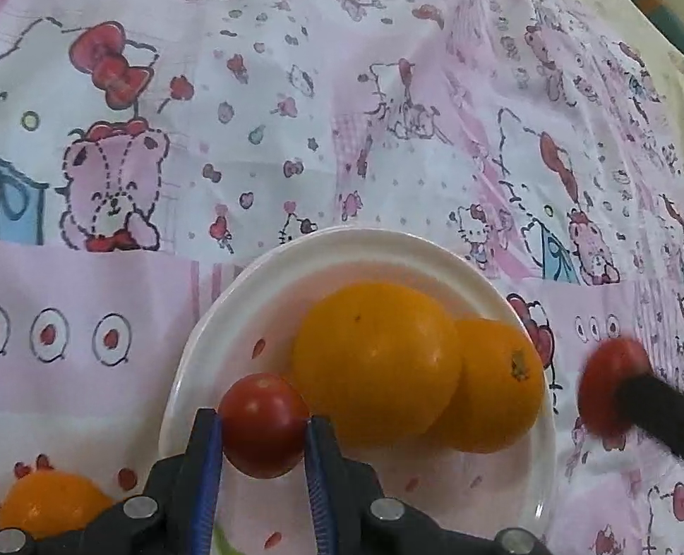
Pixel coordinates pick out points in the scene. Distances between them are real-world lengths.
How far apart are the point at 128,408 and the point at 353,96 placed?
0.605 ft

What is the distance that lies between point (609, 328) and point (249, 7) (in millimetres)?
319

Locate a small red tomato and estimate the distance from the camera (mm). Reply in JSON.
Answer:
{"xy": [264, 425], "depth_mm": 111}

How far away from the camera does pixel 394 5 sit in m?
0.284

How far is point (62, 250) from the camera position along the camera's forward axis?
0.132 m

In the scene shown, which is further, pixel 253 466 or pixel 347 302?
pixel 347 302

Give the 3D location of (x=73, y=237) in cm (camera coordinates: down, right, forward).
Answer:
(-1.7, -9.6, 13.5)

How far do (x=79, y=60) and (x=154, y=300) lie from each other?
4.81 inches

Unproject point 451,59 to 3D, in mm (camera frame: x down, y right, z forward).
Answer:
(-171, 92, 306)

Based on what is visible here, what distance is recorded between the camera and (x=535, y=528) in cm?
18.3

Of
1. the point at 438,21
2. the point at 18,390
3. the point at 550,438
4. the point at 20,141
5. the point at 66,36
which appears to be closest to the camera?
the point at 18,390

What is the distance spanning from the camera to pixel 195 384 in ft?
0.443

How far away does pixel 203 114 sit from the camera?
0.573 ft

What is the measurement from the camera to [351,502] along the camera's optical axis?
0.245 feet

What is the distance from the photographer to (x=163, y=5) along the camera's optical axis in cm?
19.5

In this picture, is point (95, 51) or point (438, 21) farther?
point (438, 21)

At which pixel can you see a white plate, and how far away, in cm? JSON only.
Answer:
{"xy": [399, 259], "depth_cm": 19.7}

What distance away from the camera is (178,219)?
0.525 ft

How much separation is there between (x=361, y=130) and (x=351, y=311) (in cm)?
10.7
